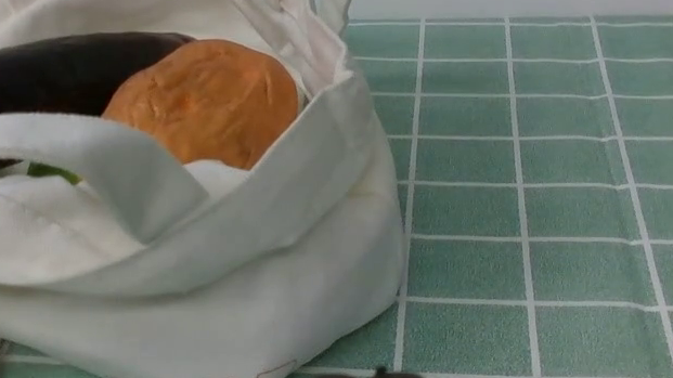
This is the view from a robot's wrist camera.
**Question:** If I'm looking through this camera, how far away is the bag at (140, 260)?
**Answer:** The bag at (140, 260) sits about 28.2 centimeters away.

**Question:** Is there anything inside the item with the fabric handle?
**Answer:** Yes, there are a few things inside it, including a rounded orange-brown one.

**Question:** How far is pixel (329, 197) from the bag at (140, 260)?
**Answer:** About 7.2 centimeters.

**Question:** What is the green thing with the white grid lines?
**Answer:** a checked tablecloth

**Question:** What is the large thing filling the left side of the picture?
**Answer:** a white cloth bag

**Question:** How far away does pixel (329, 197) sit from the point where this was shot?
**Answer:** Looks like 32.5 centimeters.

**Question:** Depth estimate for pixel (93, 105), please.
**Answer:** About 37.4 centimeters from the camera.

